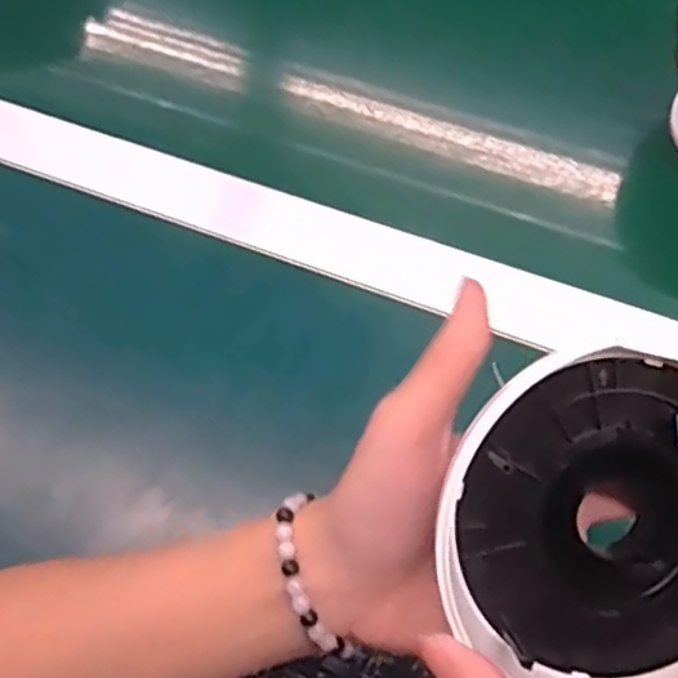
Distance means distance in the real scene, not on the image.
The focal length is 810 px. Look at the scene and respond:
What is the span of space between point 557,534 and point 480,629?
1.47 inches

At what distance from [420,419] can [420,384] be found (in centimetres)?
1.0

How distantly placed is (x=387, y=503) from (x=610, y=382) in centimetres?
7.7

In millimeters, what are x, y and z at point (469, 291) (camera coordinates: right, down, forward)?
(40, -14, 246)

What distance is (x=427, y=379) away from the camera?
0.242 meters

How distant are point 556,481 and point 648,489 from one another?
0.101ft

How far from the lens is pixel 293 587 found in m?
0.254

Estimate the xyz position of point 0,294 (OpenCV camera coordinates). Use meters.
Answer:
(-0.181, -0.023, 0.448)

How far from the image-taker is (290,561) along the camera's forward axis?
256mm

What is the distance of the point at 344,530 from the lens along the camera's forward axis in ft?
0.813

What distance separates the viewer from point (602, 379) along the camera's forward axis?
24.3 centimetres

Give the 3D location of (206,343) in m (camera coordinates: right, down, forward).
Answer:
(-0.068, 0.003, 0.433)

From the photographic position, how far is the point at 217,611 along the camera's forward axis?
0.261m

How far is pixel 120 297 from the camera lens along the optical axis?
1.467 ft

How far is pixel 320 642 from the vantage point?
25.7cm

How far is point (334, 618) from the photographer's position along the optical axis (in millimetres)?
255
